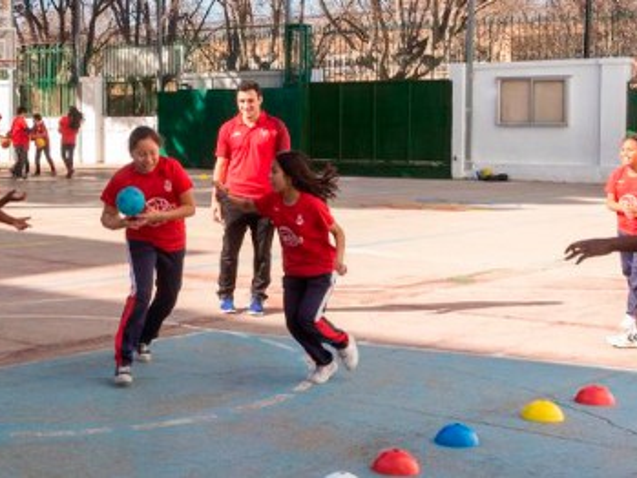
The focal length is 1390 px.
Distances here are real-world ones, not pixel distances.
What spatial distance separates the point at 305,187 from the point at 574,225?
10827 millimetres

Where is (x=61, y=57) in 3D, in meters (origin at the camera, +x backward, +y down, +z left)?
(-35.91, -4.76, 6.71)

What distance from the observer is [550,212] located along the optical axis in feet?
66.0

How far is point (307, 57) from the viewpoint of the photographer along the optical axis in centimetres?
3103

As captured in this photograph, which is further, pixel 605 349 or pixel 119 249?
pixel 119 249

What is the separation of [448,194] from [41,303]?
14.1 m

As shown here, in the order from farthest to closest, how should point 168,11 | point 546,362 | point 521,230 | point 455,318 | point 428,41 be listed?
1. point 168,11
2. point 428,41
3. point 521,230
4. point 455,318
5. point 546,362

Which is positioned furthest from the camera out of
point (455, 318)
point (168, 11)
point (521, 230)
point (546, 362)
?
point (168, 11)

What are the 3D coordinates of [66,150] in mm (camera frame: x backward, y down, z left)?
(-30017, -1938, 5490)

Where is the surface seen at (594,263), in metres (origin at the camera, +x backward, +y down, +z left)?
(-13.61, 0.24, -2.62)

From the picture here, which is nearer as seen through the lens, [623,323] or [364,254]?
[623,323]

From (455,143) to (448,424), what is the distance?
2255 centimetres

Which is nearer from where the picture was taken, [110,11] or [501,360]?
[501,360]

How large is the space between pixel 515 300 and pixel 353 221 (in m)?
7.26

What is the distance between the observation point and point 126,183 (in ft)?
25.7

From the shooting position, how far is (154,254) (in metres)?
7.81

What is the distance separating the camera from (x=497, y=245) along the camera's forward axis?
15365 mm

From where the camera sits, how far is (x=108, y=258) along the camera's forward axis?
45.5 ft

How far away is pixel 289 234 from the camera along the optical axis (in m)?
7.77

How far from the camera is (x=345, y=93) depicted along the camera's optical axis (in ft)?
100

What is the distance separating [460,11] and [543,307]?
109 ft

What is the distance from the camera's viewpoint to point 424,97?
2946cm

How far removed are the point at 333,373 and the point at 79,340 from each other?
6.77ft
